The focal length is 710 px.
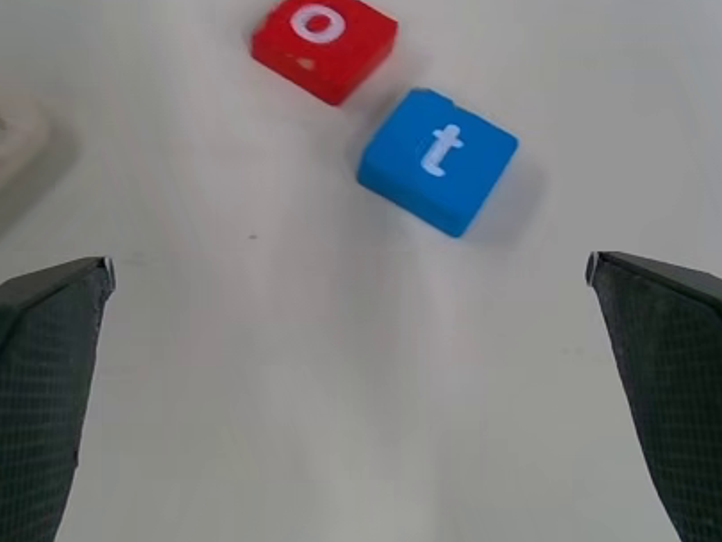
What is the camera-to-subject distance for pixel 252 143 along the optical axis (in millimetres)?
181

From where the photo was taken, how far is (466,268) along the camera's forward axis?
0.173 meters

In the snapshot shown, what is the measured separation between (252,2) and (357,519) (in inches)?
5.85

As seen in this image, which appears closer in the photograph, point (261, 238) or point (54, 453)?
point (54, 453)

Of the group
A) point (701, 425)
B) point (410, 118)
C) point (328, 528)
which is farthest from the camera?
point (410, 118)

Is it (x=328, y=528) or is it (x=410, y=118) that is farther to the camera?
(x=410, y=118)

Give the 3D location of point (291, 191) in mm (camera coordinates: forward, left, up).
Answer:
(176, 18, 20)

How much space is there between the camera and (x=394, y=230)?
0.175 metres

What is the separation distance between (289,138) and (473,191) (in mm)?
50

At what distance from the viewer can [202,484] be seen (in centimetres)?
13.5

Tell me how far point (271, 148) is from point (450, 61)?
6.3cm

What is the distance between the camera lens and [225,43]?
197 millimetres

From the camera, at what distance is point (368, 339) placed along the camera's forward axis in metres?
0.159

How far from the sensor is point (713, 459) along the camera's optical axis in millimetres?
77

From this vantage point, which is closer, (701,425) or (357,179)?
(701,425)

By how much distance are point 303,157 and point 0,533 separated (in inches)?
5.08

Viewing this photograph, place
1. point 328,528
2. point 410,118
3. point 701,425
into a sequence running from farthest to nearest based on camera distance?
point 410,118 > point 328,528 > point 701,425

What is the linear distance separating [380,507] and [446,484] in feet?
0.047

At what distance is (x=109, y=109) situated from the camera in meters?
0.179

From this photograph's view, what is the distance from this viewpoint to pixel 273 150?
0.181 metres

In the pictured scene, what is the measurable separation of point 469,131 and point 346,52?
41 mm

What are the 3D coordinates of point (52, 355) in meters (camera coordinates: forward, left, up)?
(0.079, 0.035, -0.010)

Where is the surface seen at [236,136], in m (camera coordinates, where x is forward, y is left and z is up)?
(0.181, 0.033, 0.035)
